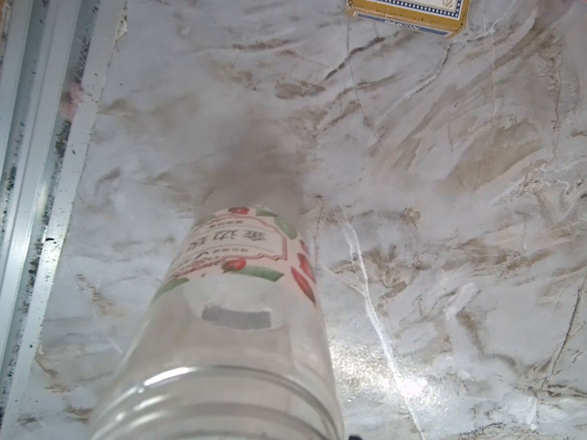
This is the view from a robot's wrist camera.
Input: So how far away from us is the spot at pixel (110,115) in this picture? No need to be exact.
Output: about 22 cm
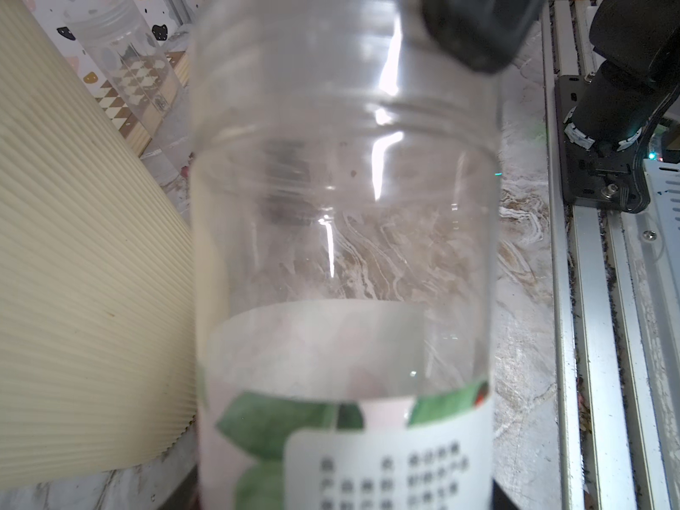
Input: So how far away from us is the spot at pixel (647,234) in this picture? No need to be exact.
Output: about 28 cm
